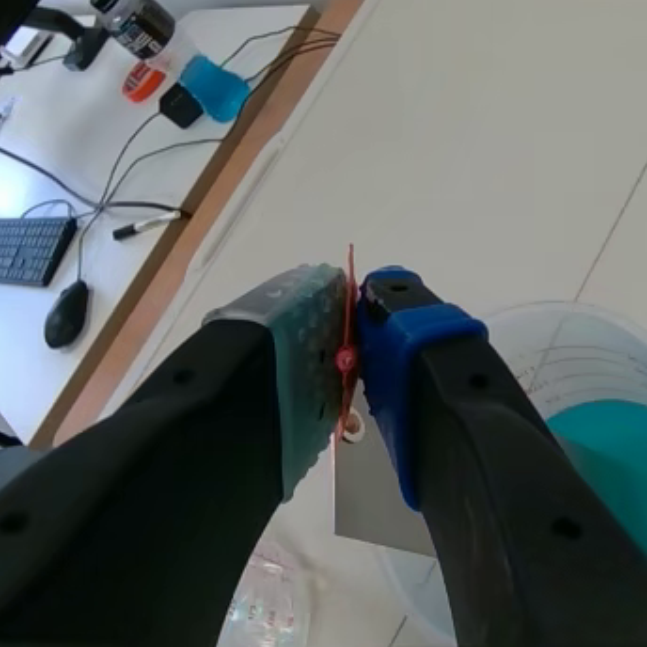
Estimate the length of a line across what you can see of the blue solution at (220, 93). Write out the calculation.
Real size ≈ 8.4 cm
Opposite edges: (183, 73), (241, 105)
Size in pixels = √((241 − 183)² + (105 − 73)²) = 66 px
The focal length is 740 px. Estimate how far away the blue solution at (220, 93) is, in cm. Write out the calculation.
Depth = focal length × real size / size in pixels = 740 × 8.4 / 66 = 94.2 cm
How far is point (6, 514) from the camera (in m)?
0.064
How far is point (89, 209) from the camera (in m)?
1.119
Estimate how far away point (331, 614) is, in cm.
30.2
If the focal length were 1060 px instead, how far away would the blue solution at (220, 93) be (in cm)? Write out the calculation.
Depth = focal length × real size / size in pixels = 1060 × 8.4 / 66 = 134.9 cm
